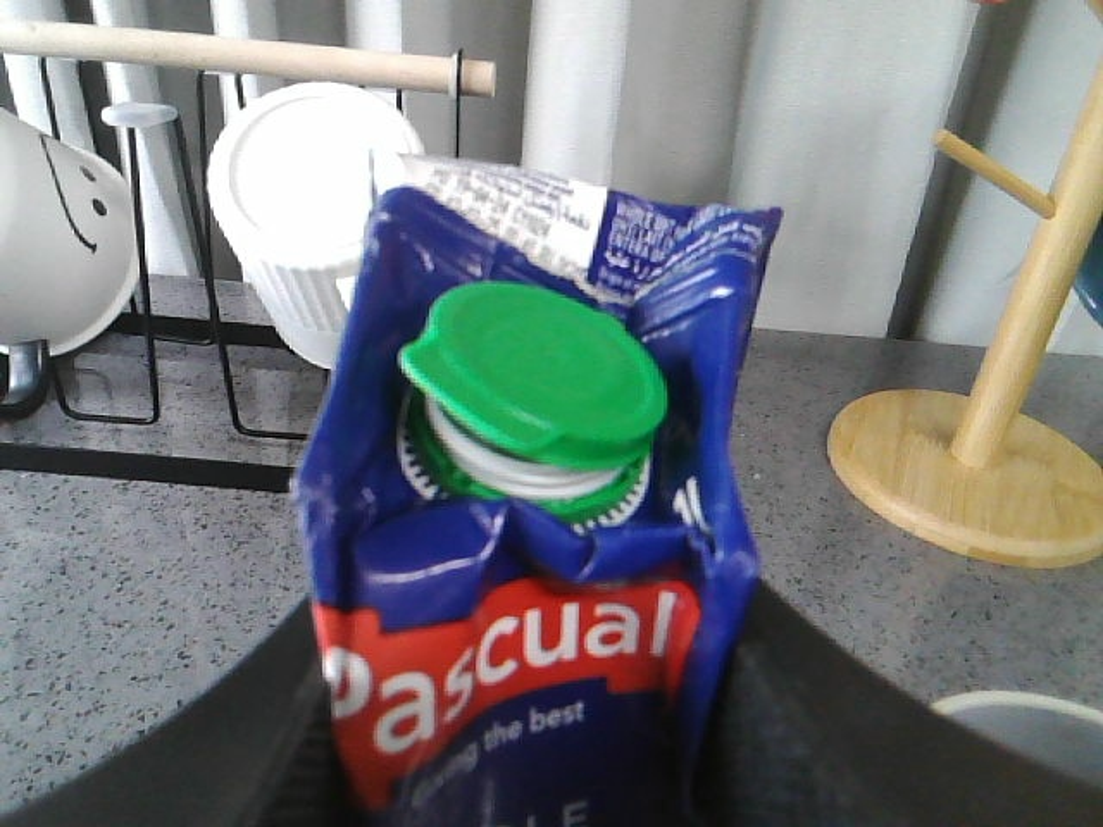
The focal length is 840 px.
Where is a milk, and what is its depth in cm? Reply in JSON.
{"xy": [517, 571], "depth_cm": 8.1}
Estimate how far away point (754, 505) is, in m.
0.39
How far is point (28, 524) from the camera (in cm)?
34.6
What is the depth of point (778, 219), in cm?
10.0
